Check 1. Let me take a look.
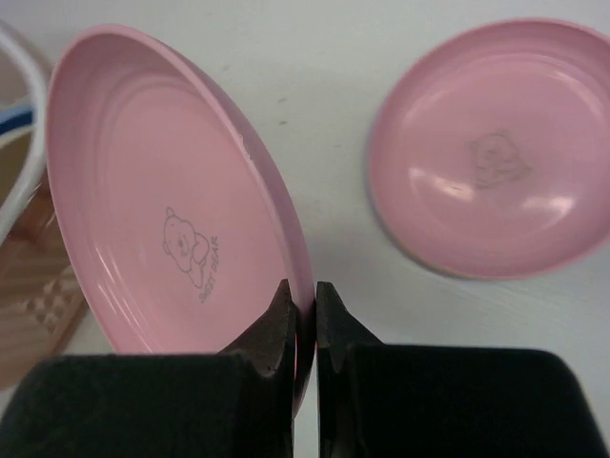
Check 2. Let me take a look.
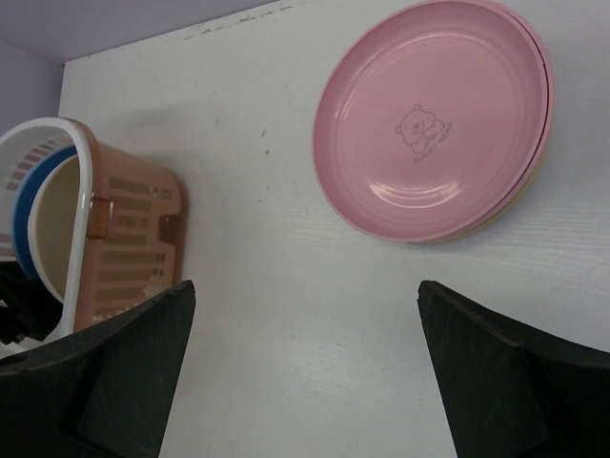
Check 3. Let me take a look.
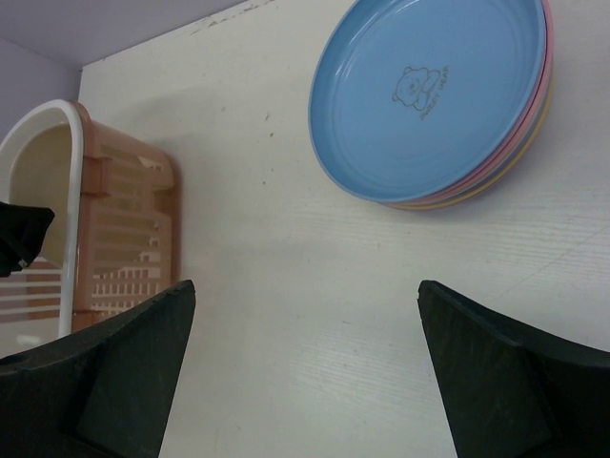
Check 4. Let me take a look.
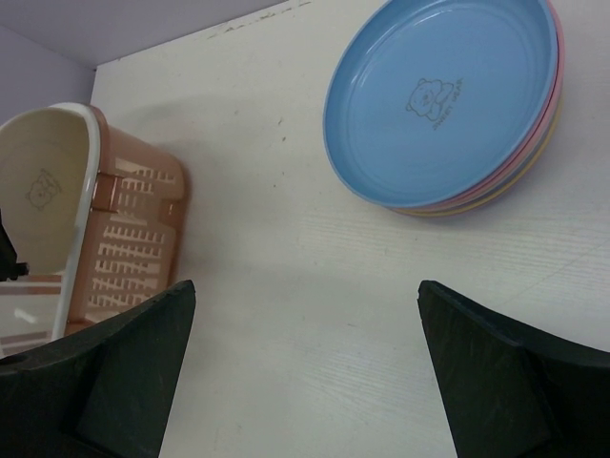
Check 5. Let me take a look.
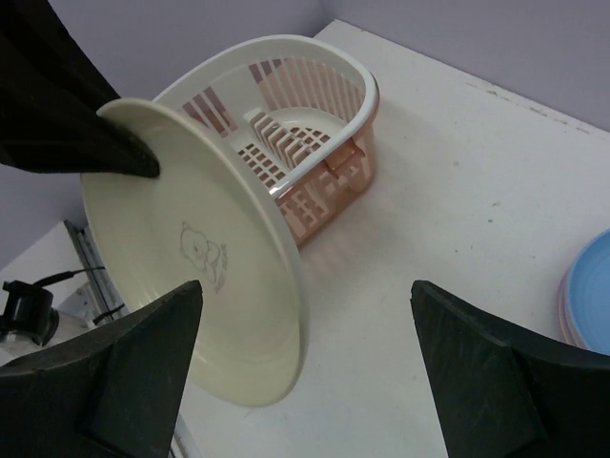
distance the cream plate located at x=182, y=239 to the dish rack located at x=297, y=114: 46.3 centimetres
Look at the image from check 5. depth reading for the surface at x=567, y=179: 49.6 centimetres
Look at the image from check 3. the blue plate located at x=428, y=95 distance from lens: 30.1 centimetres
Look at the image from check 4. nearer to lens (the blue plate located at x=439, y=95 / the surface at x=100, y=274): The blue plate located at x=439, y=95
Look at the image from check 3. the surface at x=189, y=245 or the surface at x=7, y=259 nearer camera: The surface at x=7, y=259
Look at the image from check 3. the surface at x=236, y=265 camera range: 49.0 centimetres
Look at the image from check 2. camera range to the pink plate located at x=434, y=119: 32.3 centimetres
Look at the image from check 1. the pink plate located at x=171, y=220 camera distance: 19.7 centimetres
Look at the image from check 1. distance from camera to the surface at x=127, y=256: 22.9 centimetres
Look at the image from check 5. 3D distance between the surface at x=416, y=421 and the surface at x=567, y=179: 37.0 centimetres
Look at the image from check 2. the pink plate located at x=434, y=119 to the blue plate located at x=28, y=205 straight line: 42.3 centimetres
